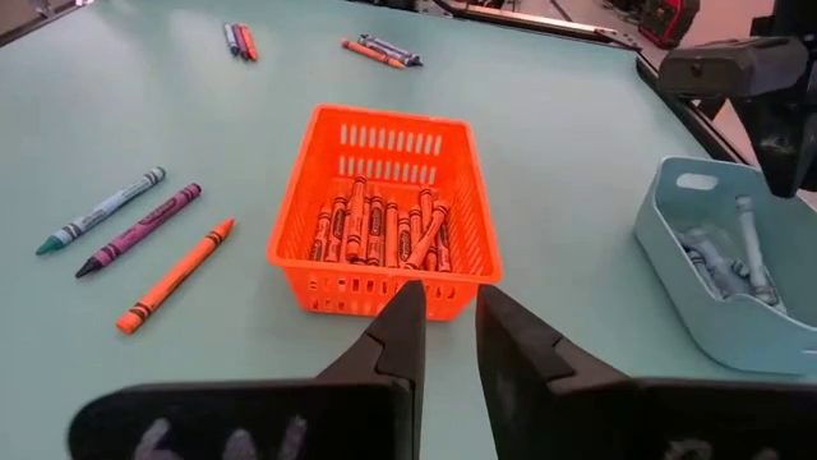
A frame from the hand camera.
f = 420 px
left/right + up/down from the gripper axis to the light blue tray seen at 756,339 Right: 175 millimetres and down: 77 millimetres.
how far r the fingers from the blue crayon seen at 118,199 About 263 millimetres.
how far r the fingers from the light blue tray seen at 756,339 About 213 millimetres.
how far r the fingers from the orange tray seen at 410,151 About 218 millimetres.
